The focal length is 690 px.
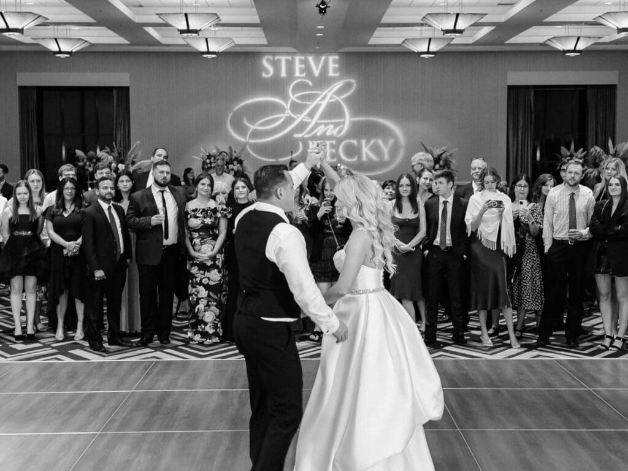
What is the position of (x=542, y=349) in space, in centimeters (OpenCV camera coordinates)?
(204, 101, 615)

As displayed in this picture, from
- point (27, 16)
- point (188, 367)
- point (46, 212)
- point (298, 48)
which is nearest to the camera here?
point (188, 367)

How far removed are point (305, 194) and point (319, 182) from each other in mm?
331

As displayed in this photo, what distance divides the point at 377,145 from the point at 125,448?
11.2 meters

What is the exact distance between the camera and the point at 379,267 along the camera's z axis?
3371 millimetres

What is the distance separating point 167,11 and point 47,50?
3.65m

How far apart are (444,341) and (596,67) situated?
10094 mm

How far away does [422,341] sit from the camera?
3266 millimetres

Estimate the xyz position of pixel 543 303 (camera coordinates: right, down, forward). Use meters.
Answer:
(2.13, 0.63, 6.41)

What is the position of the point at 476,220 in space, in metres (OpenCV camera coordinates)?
(1.43, -0.13, 6.08)

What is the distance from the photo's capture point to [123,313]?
682 centimetres

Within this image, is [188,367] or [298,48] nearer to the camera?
[188,367]

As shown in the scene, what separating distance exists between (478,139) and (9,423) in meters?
11.8

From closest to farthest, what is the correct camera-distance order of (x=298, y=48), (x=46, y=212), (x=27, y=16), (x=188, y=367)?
1. (x=188, y=367)
2. (x=46, y=212)
3. (x=27, y=16)
4. (x=298, y=48)

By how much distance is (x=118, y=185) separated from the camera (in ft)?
22.5

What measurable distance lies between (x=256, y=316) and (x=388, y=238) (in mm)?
788

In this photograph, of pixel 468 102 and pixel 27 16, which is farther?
pixel 468 102

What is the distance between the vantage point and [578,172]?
6008mm

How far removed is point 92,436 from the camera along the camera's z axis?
3910 mm

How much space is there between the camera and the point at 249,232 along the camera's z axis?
296 centimetres

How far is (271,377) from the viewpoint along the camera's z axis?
2973 millimetres

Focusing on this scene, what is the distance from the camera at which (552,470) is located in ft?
11.2

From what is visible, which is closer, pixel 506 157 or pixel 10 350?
pixel 10 350
